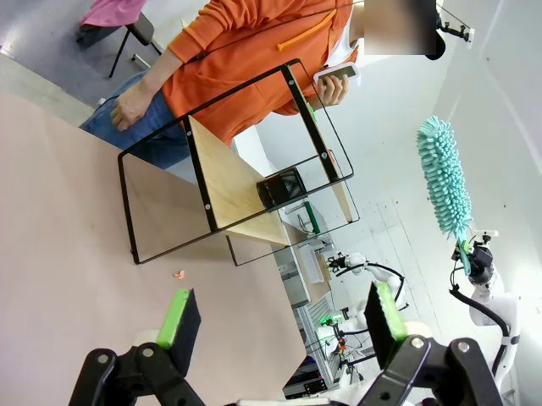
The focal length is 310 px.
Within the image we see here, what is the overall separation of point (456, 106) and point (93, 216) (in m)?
2.935

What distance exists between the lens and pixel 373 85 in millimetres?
2246

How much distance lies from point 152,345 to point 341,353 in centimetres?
244.4

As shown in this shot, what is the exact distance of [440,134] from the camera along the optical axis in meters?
0.556

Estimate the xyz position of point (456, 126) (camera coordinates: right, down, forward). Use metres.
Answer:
(1.818, -0.800, 2.562)

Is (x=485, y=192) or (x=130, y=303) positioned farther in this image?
(x=485, y=192)

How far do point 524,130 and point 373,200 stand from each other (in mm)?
2041

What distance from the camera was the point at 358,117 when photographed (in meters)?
2.654

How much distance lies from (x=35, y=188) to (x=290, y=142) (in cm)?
246.9

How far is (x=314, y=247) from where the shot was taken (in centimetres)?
252.4

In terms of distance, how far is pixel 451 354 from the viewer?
0.079 meters

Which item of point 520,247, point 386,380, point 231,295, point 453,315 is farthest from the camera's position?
point 453,315

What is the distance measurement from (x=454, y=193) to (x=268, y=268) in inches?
27.57

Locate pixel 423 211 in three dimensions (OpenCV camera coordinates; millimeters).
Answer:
(1784, 50, 3283)

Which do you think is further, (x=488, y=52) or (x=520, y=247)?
(x=520, y=247)

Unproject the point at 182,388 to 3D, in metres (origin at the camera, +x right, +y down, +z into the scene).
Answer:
(-0.027, 0.054, 0.078)

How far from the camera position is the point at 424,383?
8.3 cm

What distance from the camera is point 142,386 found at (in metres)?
0.087

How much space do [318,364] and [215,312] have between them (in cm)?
156.6

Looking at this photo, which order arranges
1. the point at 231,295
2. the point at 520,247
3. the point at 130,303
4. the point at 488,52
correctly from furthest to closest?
the point at 520,247
the point at 488,52
the point at 231,295
the point at 130,303

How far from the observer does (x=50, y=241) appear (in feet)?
1.000

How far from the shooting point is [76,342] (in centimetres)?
28.2

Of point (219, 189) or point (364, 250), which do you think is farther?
point (364, 250)
